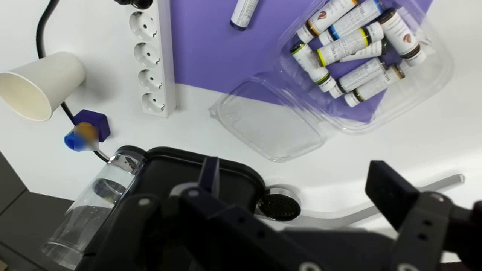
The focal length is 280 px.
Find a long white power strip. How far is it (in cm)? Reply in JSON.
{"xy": [149, 21], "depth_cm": 38.9}
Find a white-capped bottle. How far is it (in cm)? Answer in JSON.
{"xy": [377, 85], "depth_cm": 37.9}
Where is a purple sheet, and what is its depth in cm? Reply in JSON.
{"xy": [221, 55], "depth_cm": 42.7}
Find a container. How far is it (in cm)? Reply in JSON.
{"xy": [276, 112], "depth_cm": 47.3}
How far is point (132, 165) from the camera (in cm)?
59.0
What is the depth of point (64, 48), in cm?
48.0
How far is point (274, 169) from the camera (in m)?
0.564
